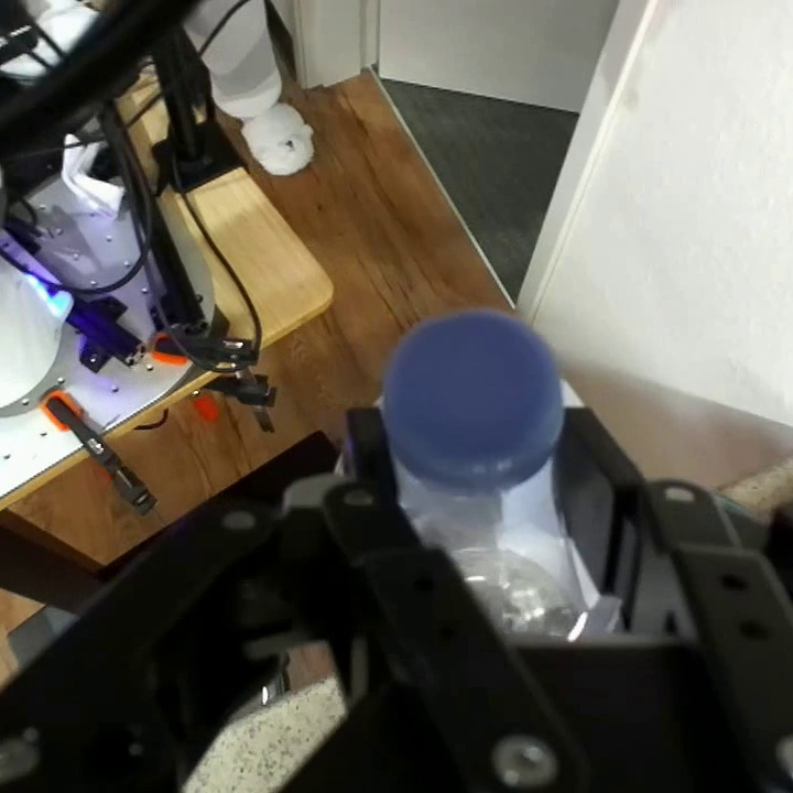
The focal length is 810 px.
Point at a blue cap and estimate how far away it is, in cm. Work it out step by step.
Location: (471, 409)
Endpoints: (473, 311), (473, 491)
Apparent size = 491 - 311 = 180 px
Real size ≈ 3.6 cm
Distance = focal length * real size / apparent size = 810 * 3.6 / 180 = 16.2 cm
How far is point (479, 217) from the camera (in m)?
1.864
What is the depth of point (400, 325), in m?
1.765
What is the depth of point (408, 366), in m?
0.157
